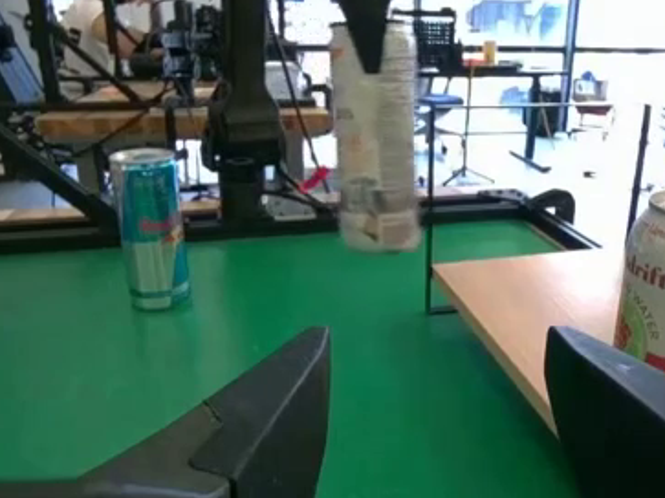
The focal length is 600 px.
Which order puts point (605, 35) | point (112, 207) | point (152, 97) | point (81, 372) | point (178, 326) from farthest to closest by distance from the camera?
point (605, 35)
point (152, 97)
point (112, 207)
point (178, 326)
point (81, 372)

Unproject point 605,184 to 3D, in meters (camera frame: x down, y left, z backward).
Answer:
(-0.350, -1.463, -3.077)

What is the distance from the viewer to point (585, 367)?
86 millimetres

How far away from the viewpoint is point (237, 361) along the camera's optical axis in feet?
1.540

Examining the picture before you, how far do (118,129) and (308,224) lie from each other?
102.6cm

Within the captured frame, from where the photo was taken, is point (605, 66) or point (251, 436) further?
point (605, 66)

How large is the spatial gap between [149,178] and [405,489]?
320 millimetres

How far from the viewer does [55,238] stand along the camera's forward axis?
2.321 ft

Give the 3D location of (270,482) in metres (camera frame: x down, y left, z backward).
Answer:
(0.027, 0.007, -0.071)

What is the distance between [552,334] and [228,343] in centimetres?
41.9

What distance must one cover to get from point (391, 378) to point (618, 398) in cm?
37.1

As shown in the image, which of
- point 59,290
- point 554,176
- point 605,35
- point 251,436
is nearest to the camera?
point 251,436

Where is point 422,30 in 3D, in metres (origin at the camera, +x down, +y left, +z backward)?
(-1.134, -0.470, -3.094)

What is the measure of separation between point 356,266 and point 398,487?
32.7cm

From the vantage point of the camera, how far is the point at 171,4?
3.293m

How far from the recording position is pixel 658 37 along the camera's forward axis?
3399 millimetres

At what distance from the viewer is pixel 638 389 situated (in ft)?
0.244

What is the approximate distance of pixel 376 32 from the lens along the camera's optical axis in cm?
36.8

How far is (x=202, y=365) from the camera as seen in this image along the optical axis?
1.539 ft

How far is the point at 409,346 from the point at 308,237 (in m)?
0.285

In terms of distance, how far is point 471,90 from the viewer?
3404 mm

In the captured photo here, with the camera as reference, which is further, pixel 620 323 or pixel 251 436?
pixel 620 323
